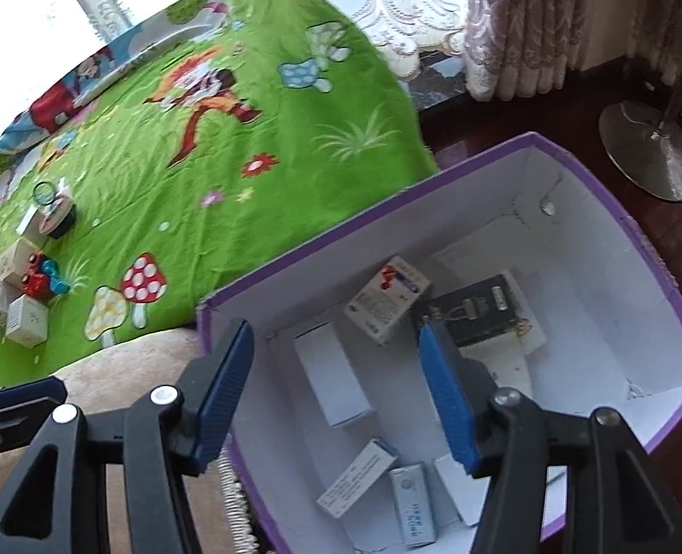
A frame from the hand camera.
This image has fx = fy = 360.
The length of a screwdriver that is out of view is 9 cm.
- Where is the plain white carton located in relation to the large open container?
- Inside the container
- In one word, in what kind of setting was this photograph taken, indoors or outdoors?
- Indoors
- As seen in the photo, which lies farther from the camera: the spot at pixel (58, 218) or the purple box at pixel (625, 297)? Answer in JSON.
- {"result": "spot at pixel (58, 218)"}
- Is point (314, 86) less than 0.45 meters out from the lens? Answer in JSON.
- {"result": true}
- Which is farther away in this picture, point (496, 242) or point (429, 206)? Answer in JSON.
- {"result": "point (496, 242)"}
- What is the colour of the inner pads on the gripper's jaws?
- The inner pads on the gripper's jaws are blue.
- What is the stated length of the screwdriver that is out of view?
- 9 cm
